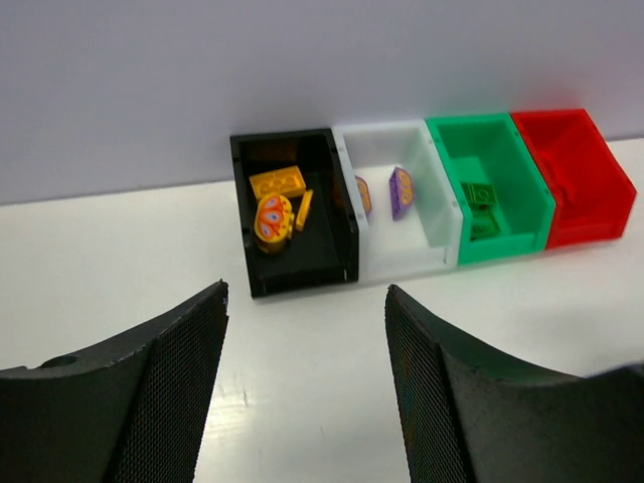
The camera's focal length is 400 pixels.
Relative to the camera, the spot at pixel (340, 69) sits at a depth of 40.0 centimeters.
The camera's distance to the spot at pixel (186, 454) is greater than its distance to the spot at pixel (117, 425) by 3.6 centimeters.
The straight-line distance between the spot at pixel (164, 57) and the spot at pixel (609, 289) is 58.5 centimeters.
Looking at the spot at pixel (164, 57) and the spot at pixel (568, 210), what sits nearer the lens is the spot at pixel (164, 57).
The spot at pixel (609, 289) has a depth from the camera of 50.8 centimeters.
